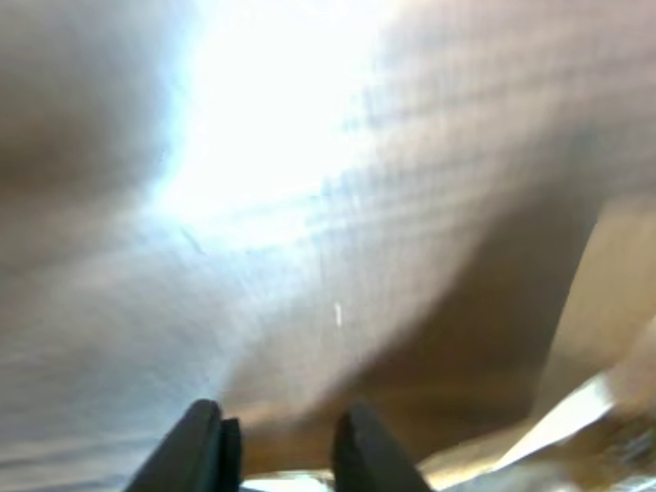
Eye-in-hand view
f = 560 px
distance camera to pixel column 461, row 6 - 16 centimetres
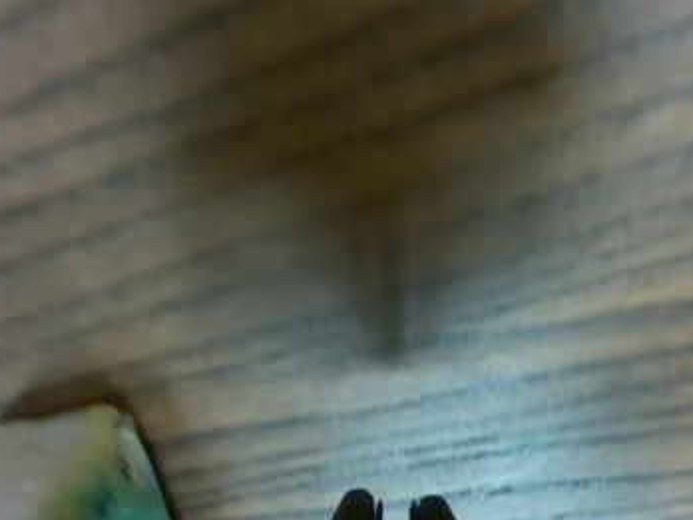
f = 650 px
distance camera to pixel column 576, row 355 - 11 centimetres
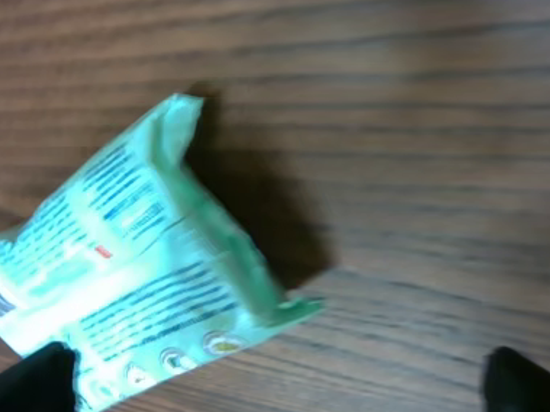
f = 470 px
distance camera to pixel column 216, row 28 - 13 centimetres
